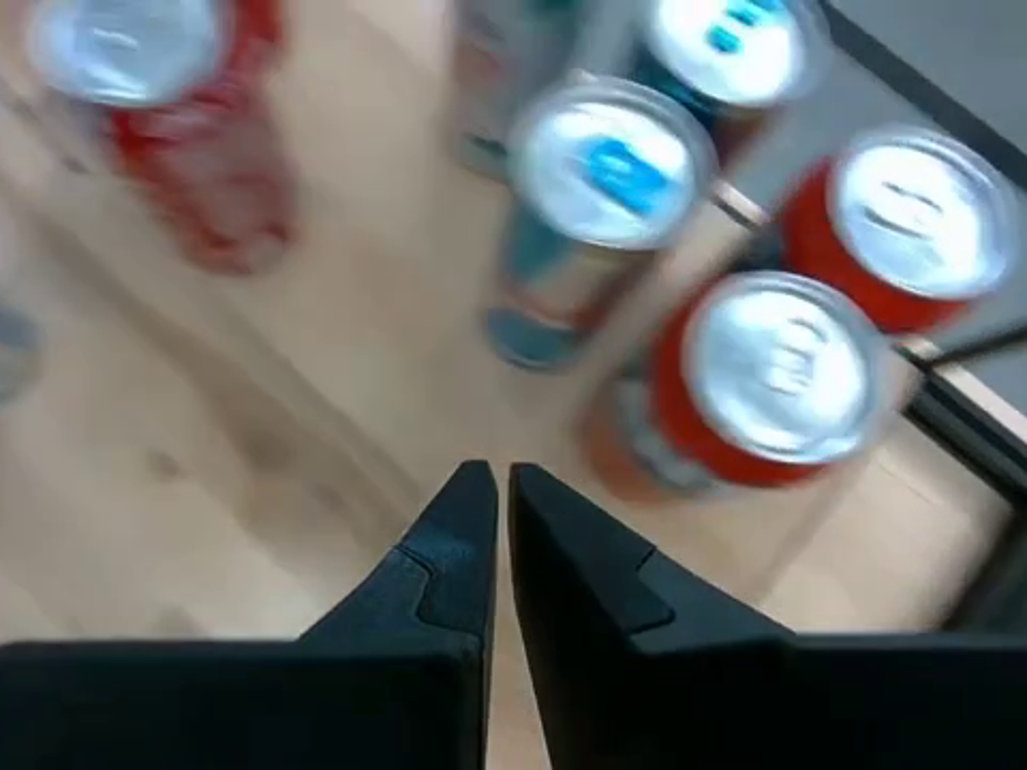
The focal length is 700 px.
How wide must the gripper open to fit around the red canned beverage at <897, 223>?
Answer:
Somewhere near 6.1 centimetres.
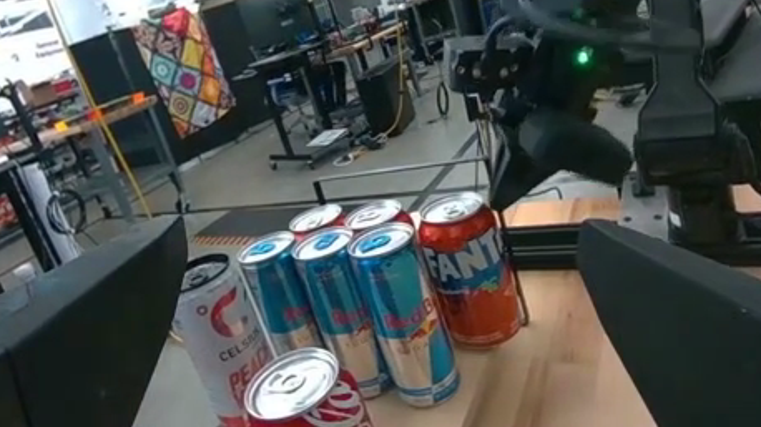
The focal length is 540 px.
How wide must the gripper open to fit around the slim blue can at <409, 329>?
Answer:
Somewhere near 4.6 centimetres.
